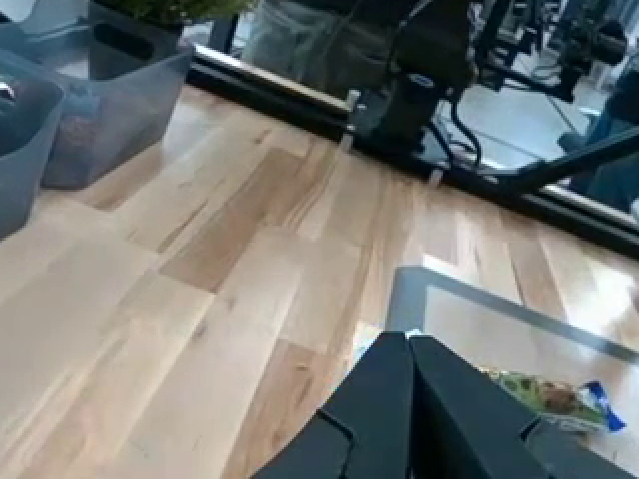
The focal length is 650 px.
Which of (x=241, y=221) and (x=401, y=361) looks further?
(x=241, y=221)

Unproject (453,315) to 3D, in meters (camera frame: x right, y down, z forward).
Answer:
(0.101, 0.057, 0.481)

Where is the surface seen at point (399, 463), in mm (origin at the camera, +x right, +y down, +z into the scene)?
(8, 22, 63)

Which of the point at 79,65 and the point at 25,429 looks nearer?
the point at 25,429

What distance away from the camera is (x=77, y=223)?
424mm

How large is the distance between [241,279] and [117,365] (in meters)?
0.121

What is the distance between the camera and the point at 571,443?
0.066 metres

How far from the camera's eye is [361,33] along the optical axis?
3.417 ft

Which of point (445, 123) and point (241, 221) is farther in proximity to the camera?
point (445, 123)

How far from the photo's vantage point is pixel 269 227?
51.0 cm

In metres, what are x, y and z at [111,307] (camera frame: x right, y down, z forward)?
(-0.113, 0.037, 0.361)

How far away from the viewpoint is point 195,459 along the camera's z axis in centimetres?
28.8

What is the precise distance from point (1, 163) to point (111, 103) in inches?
4.66

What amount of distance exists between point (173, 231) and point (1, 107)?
0.130 meters

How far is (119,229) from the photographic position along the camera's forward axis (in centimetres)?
43.5

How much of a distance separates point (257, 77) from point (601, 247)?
454 mm

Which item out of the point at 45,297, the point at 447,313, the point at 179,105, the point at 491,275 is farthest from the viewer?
the point at 179,105

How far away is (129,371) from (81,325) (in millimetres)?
40

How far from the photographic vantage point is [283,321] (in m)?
0.402

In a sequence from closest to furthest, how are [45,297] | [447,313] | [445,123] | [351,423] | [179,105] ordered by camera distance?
[351,423] < [45,297] < [447,313] < [179,105] < [445,123]

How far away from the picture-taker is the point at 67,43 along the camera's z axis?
0.582 m

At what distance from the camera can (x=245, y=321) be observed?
1.276 feet

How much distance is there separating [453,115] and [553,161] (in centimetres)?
12.8
